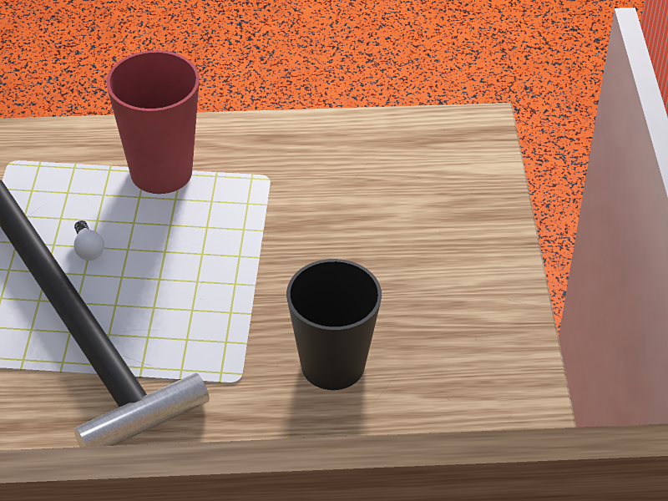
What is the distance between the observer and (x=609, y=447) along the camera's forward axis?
0.820 meters

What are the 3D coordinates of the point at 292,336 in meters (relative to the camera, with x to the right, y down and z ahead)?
(-0.036, 0.074, 1.409)

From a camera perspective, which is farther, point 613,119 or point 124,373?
point 613,119

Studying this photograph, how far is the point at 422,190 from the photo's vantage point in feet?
5.034

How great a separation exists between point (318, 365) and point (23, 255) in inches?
11.63

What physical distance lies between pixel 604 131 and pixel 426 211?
0.228 metres

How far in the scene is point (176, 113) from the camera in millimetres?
1447

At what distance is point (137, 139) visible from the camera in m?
1.468

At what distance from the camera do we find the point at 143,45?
3083 millimetres

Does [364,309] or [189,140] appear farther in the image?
[189,140]

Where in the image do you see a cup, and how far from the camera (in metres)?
[333, 306], 1.376 metres

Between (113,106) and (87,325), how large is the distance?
0.681 feet

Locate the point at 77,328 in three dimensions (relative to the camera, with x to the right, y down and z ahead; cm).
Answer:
(-21.8, 6.6, 138.0)

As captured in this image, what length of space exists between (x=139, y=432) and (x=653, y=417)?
46.5cm

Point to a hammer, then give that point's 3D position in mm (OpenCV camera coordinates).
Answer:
(97,345), at (-198, 79, 1364)

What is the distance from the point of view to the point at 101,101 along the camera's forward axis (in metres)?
2.972

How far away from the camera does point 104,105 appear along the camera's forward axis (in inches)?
116.69

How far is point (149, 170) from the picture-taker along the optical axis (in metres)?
1.499
